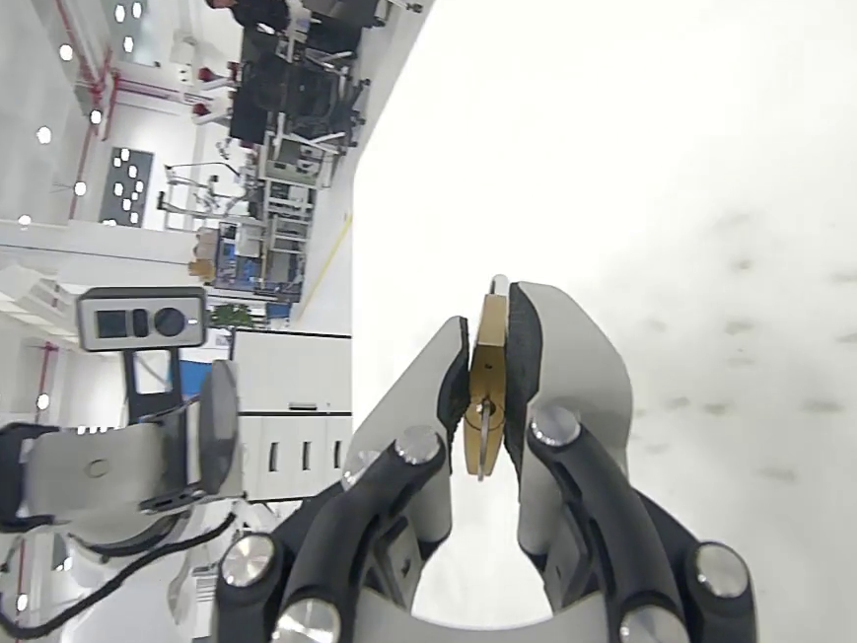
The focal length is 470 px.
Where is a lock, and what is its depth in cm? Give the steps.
Position in the image: (481, 373)
Opposite edges: (476, 475), (500, 295)
Apparent span = sqrt((500 - 476)^2 + (475 - 295)^2) = 182 px
Real span: about 4.6 cm
Distance from the camera = focal length * real span / apparent span = 470 * 4.6 / 182 = 11.9 cm
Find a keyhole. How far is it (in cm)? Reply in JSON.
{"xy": [485, 414], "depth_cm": 11.5}
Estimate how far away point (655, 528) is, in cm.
7.6
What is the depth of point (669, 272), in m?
0.143
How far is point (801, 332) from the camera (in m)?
0.107
